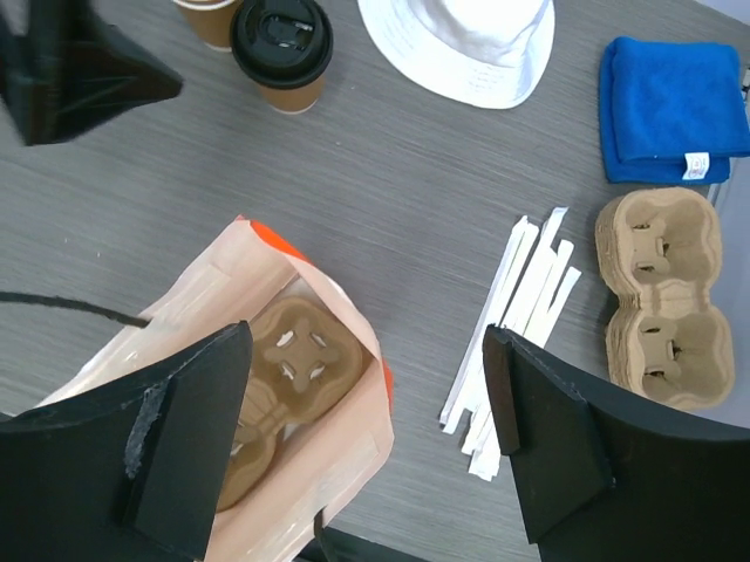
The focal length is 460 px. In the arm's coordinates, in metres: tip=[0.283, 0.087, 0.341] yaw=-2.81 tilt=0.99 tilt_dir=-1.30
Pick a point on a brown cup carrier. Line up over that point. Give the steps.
Brown cup carrier: at (658, 234)
Going straight down, the gripper lands at: (344, 333)
Offset right in the image ≈ 0.325 m
Offset up in the image ≈ 0.104 m
Image right, in the arm's axes = (cos(yaw), sin(yaw)) = (cos(-2.81), sin(-2.81)) = (-0.946, -0.326)
Image up, in the arm's axes = (-sin(yaw), cos(yaw)) = (0.326, -0.946)
Move = offset right * image right + offset up * image up = 0.325 * (-0.946, -0.326) + 0.104 * (0.326, -0.946) = (-0.274, -0.204) m
Goal = tip + move = (0.283, 0.087) + (-0.274, -0.204) = (0.009, -0.117) m
Length of the move = sqrt((-0.274)^2 + (-0.204)^2) = 0.342 m
Lined up already (within 0.02 m)? 0.342 >= 0.02, so no
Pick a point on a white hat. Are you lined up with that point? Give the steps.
White hat: at (475, 52)
Going straight down, the gripper lands at: (344, 333)
Offset right in the image ≈ 0.126 m
Offset up in the image ≈ 0.281 m
Image right, in the arm's axes = (cos(yaw), sin(yaw)) = (cos(-2.81), sin(-2.81)) = (-0.946, -0.326)
Image up, in the arm's axes = (-sin(yaw), cos(yaw)) = (0.326, -0.946)
Move = offset right * image right + offset up * image up = 0.126 * (-0.946, -0.326) + 0.281 * (0.326, -0.946) = (-0.028, -0.307) m
Goal = tip + move = (0.283, 0.087) + (-0.028, -0.307) = (0.255, -0.220) m
Length of the move = sqrt((-0.028)^2 + (-0.307)^2) = 0.308 m
Lined up (within 0.02 m)? 0.308 >= 0.02, so no
